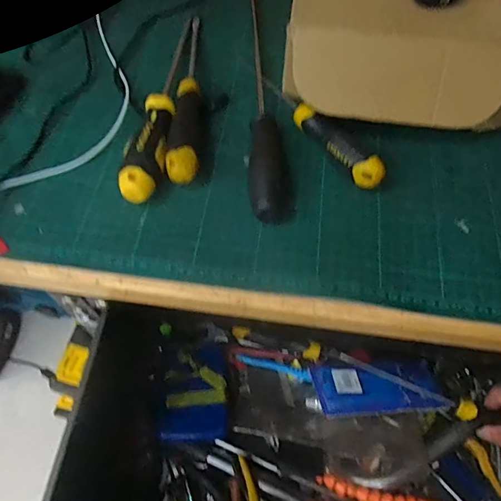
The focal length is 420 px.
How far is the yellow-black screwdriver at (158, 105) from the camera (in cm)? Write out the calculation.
Edges: (186, 22), (140, 204)
Physical size across the line of sight ~ 17.9 cm
Apparent size = sqrt((186 - 140)**2 + (204 - 22)**2) = 188 px
Depth = focal length * physical size / apparent size = 420 * 17.9 / 188 = 40.0 cm
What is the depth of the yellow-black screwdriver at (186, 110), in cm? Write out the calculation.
Edges: (195, 16), (180, 185)
Physical size across the line of sight ~ 16.5 cm
Apparent size = sqrt((195 - 180)**2 + (185 - 16)**2) = 170 px
Depth = focal length * physical size / apparent size = 420 * 16.5 / 170 = 40.8 cm
